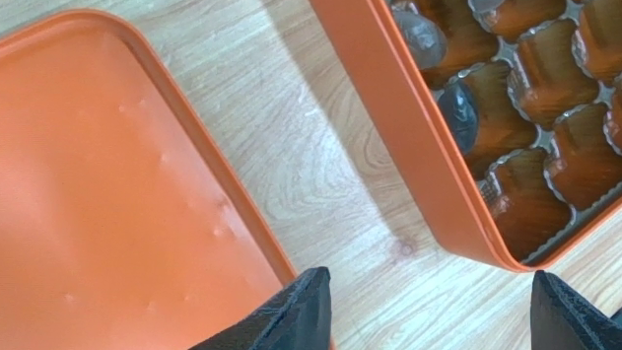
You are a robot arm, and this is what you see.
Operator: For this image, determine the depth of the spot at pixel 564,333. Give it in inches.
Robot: 4.1 inches from the camera.
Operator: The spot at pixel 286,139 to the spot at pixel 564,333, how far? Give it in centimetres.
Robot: About 20.1 centimetres apart.
